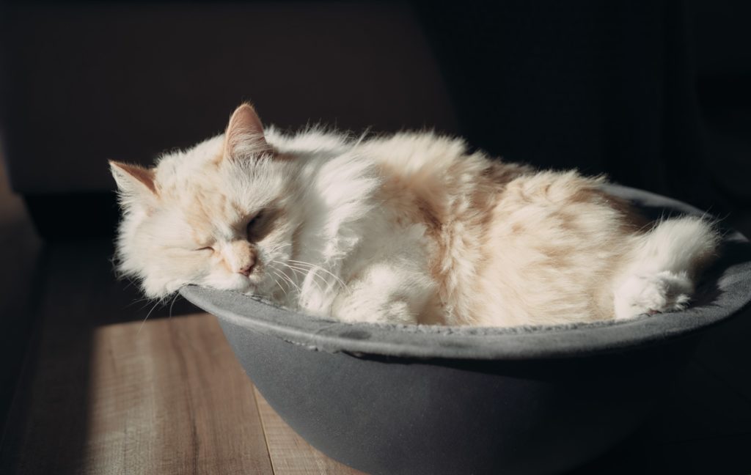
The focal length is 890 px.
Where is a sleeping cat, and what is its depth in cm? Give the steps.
Pixel: (399, 230)
Edges: (124, 203), (705, 262)
Size in pixels = √((705 − 124)² + (262 − 203)²) = 584 px
True size ≈ 39.0 cm
Distance = focal length × true size / size in pixels = 890 × 39.0 / 584 = 59.4 cm
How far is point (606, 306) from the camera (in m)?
0.588
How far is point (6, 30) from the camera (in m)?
0.898
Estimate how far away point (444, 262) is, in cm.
60.2
